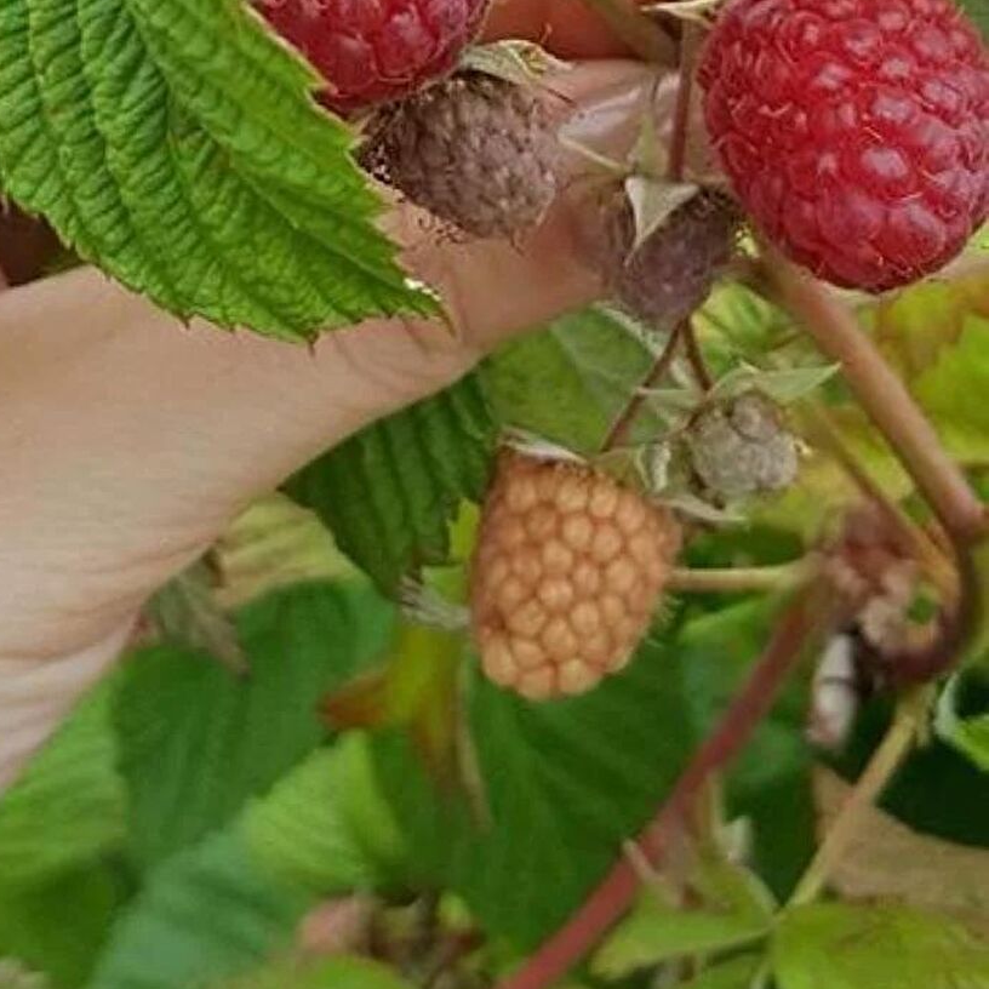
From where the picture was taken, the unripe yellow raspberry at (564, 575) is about 29.9cm away.
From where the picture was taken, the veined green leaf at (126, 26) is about 23.4cm away.
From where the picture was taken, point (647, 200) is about 27.5cm away.
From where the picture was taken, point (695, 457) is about 28.7cm away.
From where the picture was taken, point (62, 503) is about 31.1cm away.
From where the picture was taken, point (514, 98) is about 25.4cm away.
